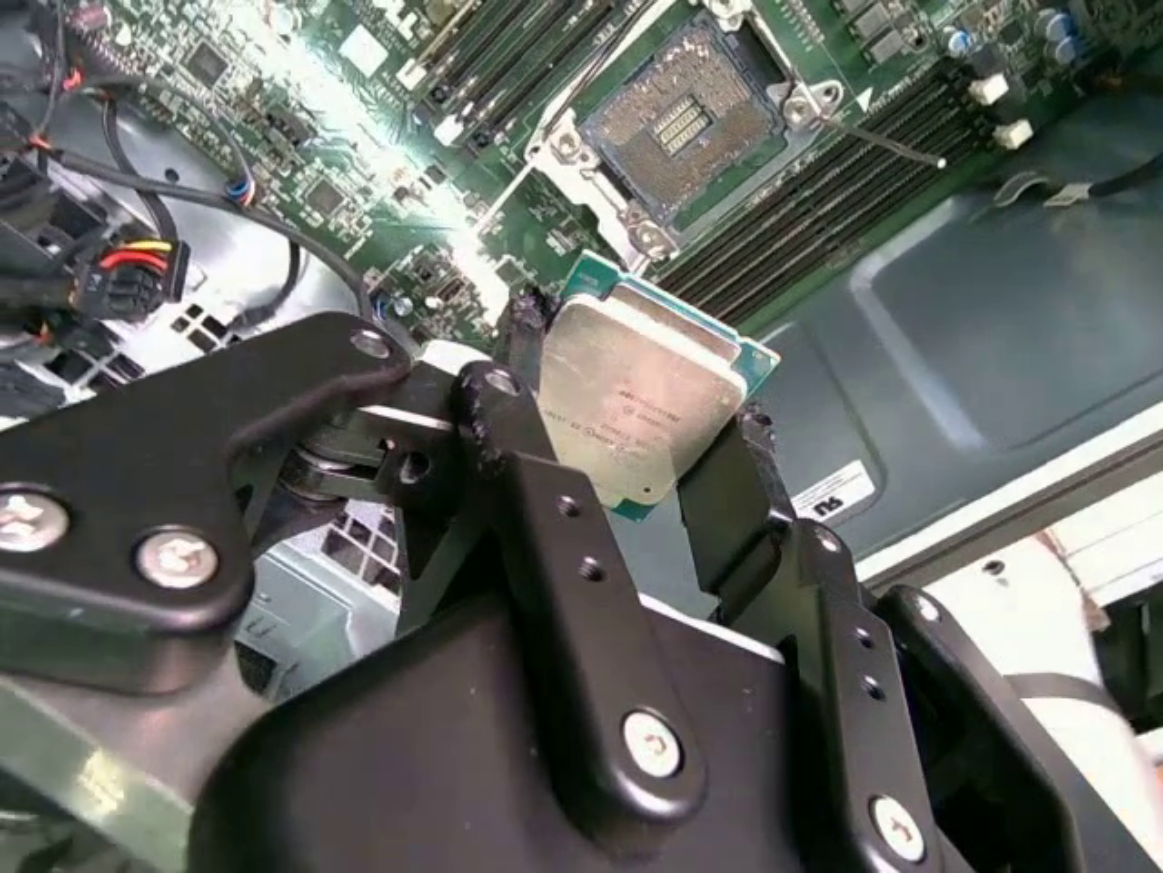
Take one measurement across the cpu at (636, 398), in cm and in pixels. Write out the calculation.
Physical span: about 4.1 cm
Edges: (543, 344), (711, 442)
Span in the image = sqrt((711 - 543)^2 + (442 - 344)^2) = 194 px
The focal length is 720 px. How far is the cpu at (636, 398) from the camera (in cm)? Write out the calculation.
Depth = focal length * physical span / span in the image = 720 * 4.1 / 194 = 15.2 cm
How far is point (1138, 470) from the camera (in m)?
0.168
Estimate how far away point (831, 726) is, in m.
0.078
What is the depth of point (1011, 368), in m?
0.212
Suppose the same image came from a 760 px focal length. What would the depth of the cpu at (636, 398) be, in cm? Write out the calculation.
Depth = focal length * physical span / span in the image = 760 * 4.1 / 194 = 16.1 cm
